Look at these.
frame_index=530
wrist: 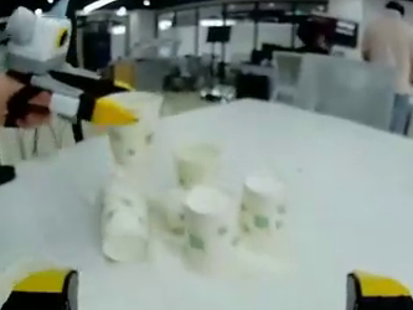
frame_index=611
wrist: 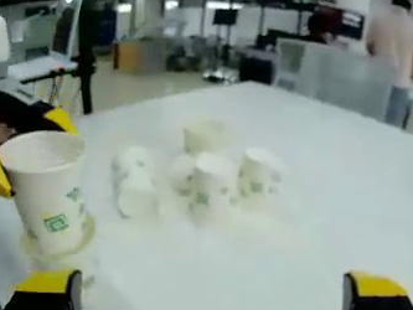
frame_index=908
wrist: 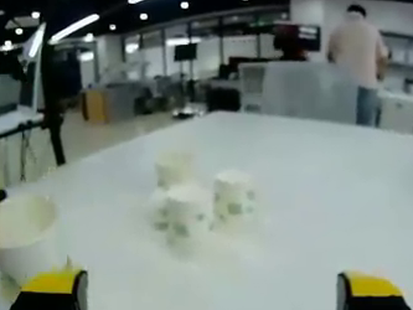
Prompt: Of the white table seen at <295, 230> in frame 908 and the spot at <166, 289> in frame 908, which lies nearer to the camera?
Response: spot at <166, 289> in frame 908

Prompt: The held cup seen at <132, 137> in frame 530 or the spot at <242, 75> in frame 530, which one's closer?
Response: held cup seen at <132, 137> in frame 530

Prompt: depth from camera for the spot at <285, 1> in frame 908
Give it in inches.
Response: 178.8

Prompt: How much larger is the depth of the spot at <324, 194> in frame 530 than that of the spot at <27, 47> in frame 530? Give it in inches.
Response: 8.4

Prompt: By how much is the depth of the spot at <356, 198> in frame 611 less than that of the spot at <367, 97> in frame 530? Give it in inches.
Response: 19.2

